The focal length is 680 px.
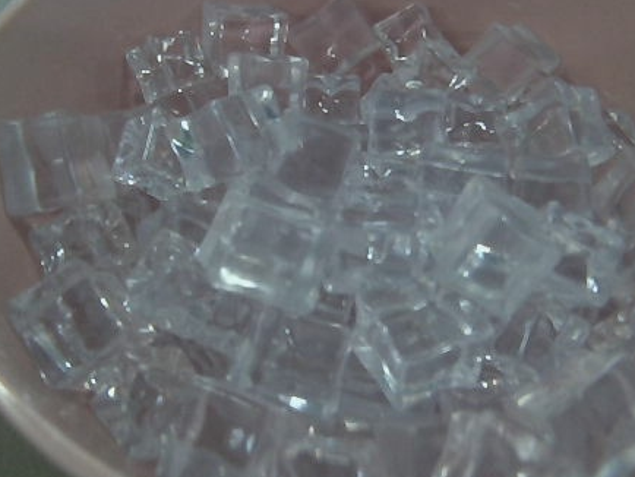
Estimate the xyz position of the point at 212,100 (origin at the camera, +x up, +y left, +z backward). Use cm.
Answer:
(4.3, 3.3, -21.2)

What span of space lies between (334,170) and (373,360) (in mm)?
57

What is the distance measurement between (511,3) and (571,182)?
7.5 cm

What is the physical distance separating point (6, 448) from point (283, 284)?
0.11m

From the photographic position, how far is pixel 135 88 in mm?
208

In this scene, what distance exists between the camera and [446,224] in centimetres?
17.4

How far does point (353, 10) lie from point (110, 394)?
0.509 feet

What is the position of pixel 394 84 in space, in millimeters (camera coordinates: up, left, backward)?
(50, -25, -217)

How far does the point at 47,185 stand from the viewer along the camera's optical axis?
17.4cm

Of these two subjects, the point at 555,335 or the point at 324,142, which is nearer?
the point at 555,335

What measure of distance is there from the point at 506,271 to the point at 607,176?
0.05 meters

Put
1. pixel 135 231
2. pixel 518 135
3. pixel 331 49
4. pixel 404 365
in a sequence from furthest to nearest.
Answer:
pixel 331 49 > pixel 518 135 > pixel 135 231 > pixel 404 365

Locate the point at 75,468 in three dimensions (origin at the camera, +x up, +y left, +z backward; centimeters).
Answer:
(-3.5, 3.6, -10.4)

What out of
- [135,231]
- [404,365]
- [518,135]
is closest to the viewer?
[404,365]

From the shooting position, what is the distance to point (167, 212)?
18.7 cm

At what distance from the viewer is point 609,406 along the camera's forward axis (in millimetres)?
140

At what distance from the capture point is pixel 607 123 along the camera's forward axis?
0.21 metres

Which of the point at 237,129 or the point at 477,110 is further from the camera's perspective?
the point at 477,110

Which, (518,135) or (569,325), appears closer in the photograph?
(569,325)

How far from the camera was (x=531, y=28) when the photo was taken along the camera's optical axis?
0.743 feet

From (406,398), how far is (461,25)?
143 millimetres

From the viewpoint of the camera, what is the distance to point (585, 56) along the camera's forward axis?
21.9 cm

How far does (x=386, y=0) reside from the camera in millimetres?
237
